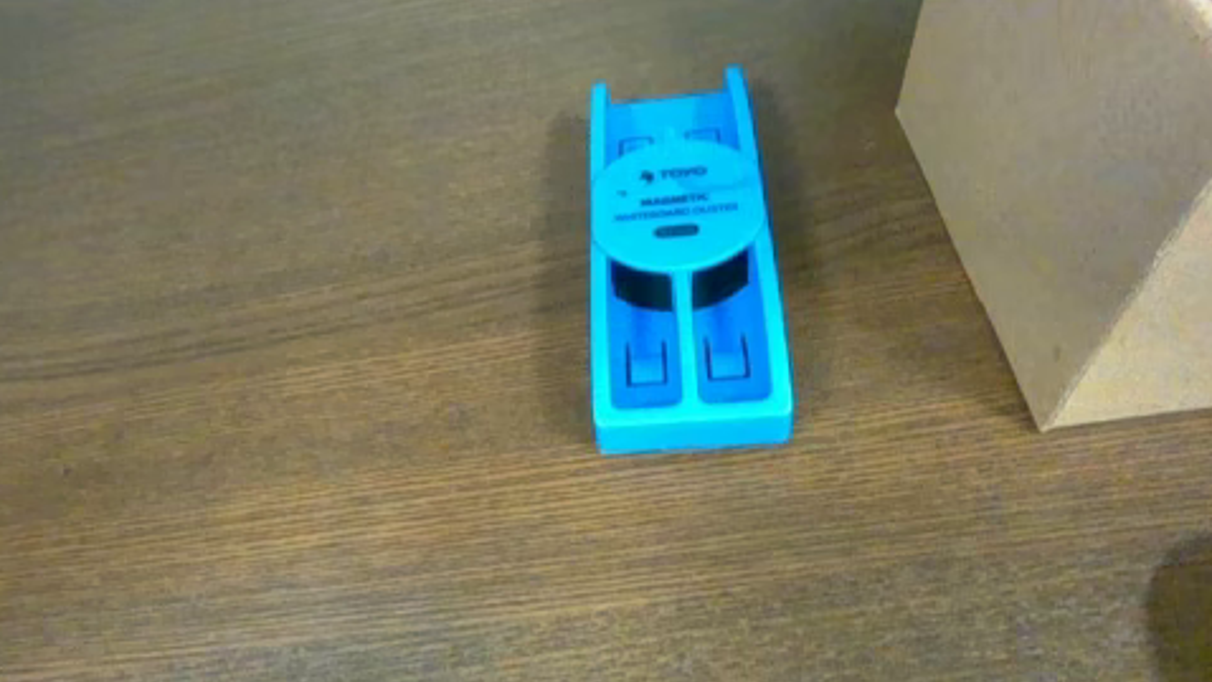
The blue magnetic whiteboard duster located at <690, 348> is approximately 0.05 m in width.
